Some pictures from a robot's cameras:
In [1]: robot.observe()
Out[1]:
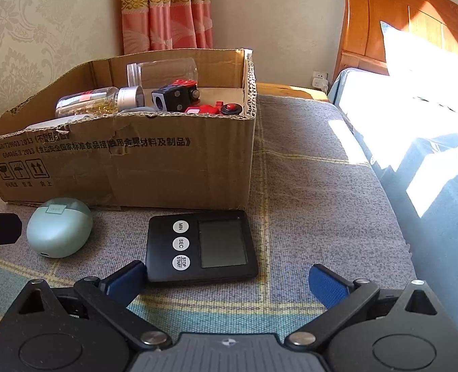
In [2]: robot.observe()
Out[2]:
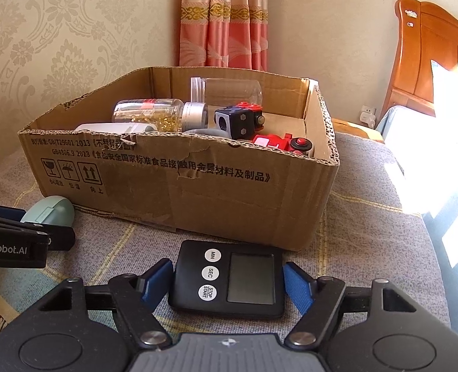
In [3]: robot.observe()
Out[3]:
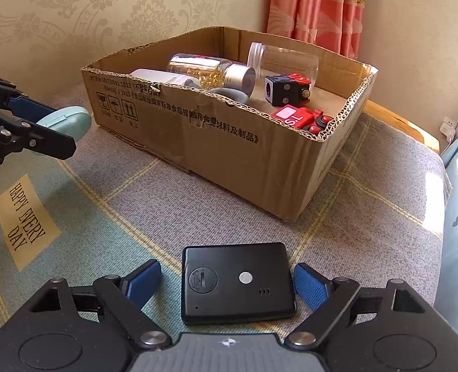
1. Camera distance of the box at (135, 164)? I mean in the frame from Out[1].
It's about 15.2 centimeters away.
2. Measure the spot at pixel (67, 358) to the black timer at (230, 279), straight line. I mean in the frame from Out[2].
About 9.8 centimeters apart.
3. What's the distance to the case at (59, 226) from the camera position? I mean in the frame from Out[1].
The camera is 14.3 centimeters from the case at (59, 226).
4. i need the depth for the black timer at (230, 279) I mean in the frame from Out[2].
That's 12.8 centimeters.
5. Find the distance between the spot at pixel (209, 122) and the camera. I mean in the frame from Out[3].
It's roughly 16.0 centimeters from the lens.
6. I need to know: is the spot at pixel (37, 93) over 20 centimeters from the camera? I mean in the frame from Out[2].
Yes
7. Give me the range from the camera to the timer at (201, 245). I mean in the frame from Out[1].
Around 15.5 centimeters.
